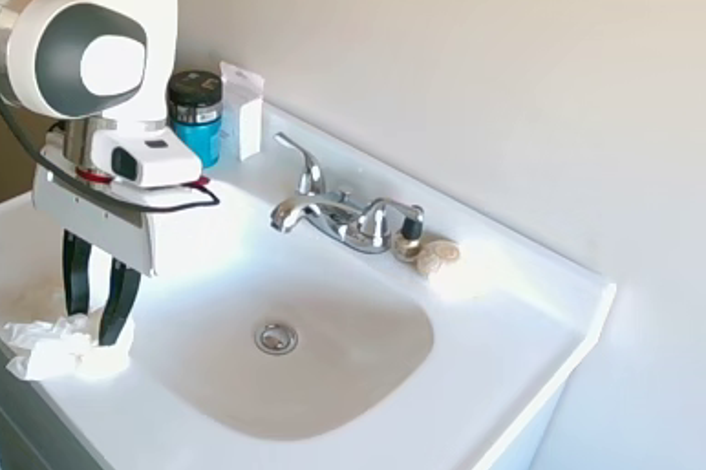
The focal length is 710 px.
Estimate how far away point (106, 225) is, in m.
0.63
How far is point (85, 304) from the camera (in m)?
0.71
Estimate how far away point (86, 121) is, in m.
0.60
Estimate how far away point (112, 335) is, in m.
0.66
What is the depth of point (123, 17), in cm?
53.7
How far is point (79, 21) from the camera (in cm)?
49.9
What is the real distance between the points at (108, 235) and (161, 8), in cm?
20.2
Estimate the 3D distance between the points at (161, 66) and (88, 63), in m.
0.10
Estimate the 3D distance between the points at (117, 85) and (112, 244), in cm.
15.8
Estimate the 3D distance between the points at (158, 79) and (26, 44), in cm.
13.5
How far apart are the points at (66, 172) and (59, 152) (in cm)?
2.0
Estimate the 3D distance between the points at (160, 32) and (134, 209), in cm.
15.0
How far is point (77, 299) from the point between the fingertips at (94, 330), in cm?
3.5
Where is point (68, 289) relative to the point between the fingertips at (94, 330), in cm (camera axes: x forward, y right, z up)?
0.5, -2.6, 3.8
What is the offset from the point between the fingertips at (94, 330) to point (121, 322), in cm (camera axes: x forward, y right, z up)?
-3.2, 3.2, 1.3
